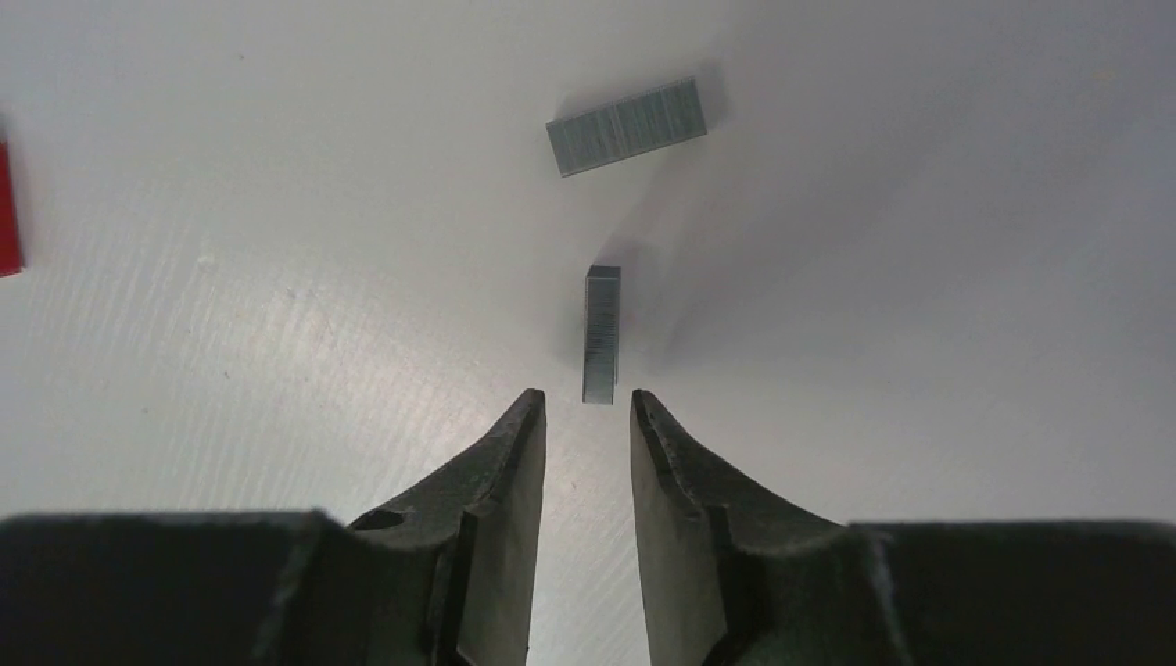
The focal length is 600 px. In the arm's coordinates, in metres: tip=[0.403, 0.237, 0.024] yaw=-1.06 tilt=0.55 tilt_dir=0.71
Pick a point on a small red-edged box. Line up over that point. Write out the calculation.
Small red-edged box: pixel (10, 239)
Spot straight below the gripper: (590, 384)
Gap right in the picture ≈ -0.162 m
Gap up in the picture ≈ 0.037 m
Picture right, in the arm's axes = (cos(yaw), sin(yaw)) = (cos(-1.06), sin(-1.06)) = (0.489, -0.872)
Picture up, in the arm's axes = (-sin(yaw), cos(yaw)) = (0.872, 0.489)
Move = gap right × picture right + gap up × picture up = -0.162 × (0.489, -0.872) + 0.037 × (0.872, 0.489) = (-0.047, 0.159) m
Goal = tip + move = (0.403, 0.237) + (-0.047, 0.159) = (0.356, 0.396) m
Length of the move = √((-0.047)² + 0.159²) = 0.166 m
Lined up before moving (within 0.02 m)? 0.166 ≥ 0.02, so no
